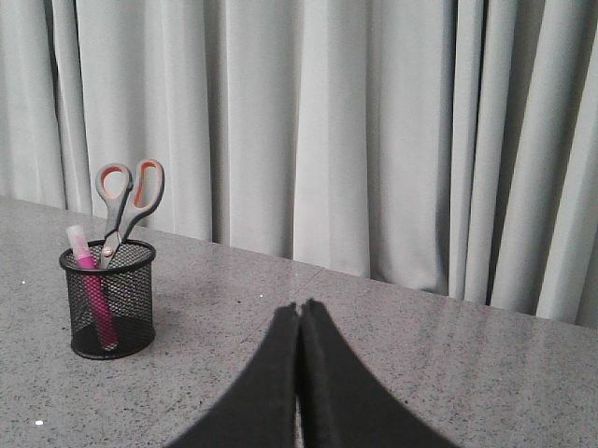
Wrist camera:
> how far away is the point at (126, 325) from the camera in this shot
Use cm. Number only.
47.0
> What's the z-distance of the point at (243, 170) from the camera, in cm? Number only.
73.7
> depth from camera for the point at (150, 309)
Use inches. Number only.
19.4
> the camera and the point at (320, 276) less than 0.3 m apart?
no
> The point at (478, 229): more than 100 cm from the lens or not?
no
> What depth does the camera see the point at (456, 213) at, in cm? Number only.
62.8
